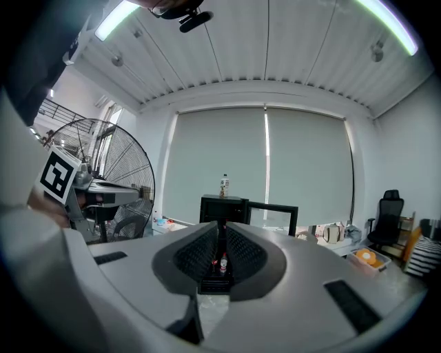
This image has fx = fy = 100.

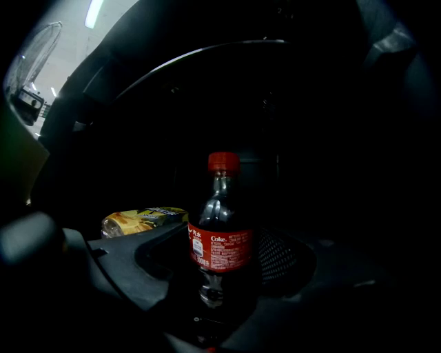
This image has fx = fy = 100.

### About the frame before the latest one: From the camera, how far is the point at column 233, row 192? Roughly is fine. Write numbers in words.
One hundred sixty-one centimetres.

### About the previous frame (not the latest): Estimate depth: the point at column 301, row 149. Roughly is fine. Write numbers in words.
One hundred forty-seven centimetres.

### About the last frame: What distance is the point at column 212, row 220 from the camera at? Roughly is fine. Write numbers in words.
Seven centimetres.

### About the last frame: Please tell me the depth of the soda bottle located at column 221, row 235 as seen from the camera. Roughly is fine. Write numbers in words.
Seven centimetres.

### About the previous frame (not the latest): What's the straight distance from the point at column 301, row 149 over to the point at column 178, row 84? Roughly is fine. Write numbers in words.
Two hundred sixty-seven centimetres.

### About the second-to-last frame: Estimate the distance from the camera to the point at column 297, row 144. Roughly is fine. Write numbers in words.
One hundred forty-nine centimetres.

